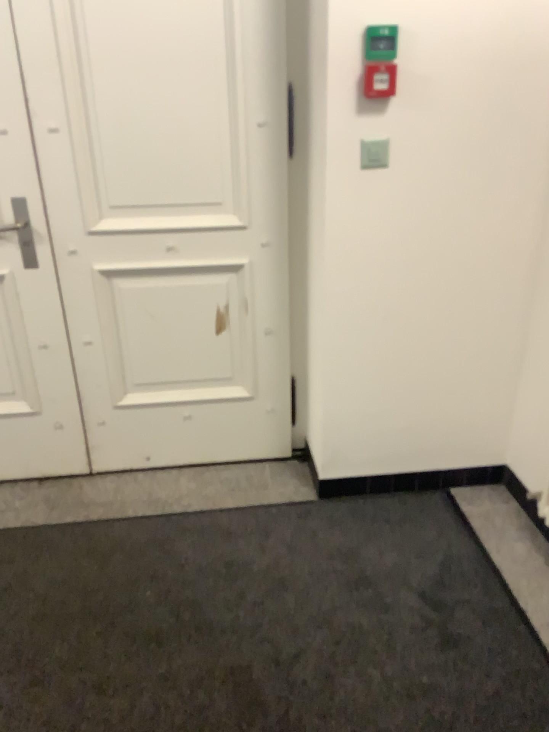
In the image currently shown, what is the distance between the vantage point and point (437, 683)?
1.62 m

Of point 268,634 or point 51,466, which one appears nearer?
point 268,634

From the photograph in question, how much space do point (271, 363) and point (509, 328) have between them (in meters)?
0.89

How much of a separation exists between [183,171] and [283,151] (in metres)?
0.35

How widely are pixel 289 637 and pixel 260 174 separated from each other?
1.50 metres

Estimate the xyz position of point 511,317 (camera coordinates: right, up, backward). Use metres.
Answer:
(0.84, 0.14, -2.13)

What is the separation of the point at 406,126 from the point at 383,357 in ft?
2.52

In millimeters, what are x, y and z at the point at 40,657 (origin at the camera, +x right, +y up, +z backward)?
(-661, -849, -1715)

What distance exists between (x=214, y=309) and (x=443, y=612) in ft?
4.28

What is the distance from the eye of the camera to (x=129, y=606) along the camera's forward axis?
6.17 ft

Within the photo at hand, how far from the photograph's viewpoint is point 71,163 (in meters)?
2.05

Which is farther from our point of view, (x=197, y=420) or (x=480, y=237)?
(x=197, y=420)

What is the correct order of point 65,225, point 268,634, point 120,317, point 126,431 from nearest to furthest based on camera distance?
point 268,634 < point 65,225 < point 120,317 < point 126,431

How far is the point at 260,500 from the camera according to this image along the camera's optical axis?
237cm

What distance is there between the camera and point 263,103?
6.65ft

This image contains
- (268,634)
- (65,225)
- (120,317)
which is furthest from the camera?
(120,317)

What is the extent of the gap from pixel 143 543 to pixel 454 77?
183 cm

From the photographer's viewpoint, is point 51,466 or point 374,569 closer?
point 374,569

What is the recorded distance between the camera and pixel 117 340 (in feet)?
7.64

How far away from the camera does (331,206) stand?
191 cm

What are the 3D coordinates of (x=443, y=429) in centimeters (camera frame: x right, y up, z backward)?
(64, -27, -229)

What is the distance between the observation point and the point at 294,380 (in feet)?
8.07

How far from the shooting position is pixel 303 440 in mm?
2543
